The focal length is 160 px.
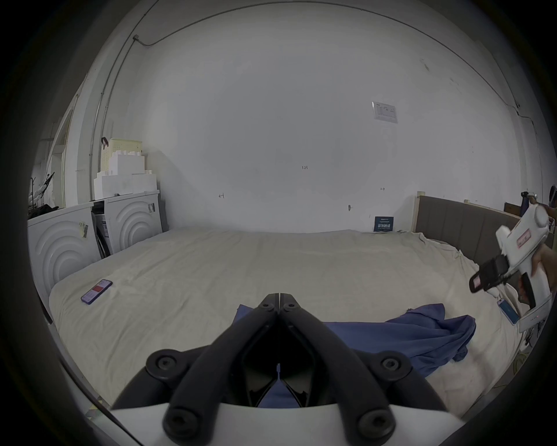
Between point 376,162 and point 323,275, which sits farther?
point 376,162

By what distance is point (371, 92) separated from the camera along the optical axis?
887 mm

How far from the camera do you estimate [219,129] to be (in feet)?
3.618

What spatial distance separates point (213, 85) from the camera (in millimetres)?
1007

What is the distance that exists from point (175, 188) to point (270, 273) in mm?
1219

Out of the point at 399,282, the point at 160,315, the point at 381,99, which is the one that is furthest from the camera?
the point at 381,99

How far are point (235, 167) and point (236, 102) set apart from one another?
21.73 inches

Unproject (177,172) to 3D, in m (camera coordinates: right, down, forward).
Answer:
(-0.889, -0.444, 1.223)

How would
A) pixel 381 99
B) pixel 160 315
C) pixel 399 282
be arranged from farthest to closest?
pixel 381 99
pixel 399 282
pixel 160 315

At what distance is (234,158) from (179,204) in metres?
0.653

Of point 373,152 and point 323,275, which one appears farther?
point 373,152

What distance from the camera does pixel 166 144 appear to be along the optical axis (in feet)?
3.848

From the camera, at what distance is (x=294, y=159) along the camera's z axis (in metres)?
1.104

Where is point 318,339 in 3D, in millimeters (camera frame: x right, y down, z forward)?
(17, 52, 60)

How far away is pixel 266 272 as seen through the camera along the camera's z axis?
0.598m

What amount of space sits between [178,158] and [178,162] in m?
0.040

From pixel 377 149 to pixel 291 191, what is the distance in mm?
742

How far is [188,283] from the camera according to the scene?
1.616 feet

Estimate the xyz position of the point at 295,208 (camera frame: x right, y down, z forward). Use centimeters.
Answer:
(11.6, -10.6, 118.0)

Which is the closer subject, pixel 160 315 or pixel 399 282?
pixel 160 315

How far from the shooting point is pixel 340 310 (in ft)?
1.295

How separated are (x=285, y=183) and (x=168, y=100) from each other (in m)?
1.468

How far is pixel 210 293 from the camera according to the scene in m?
0.459
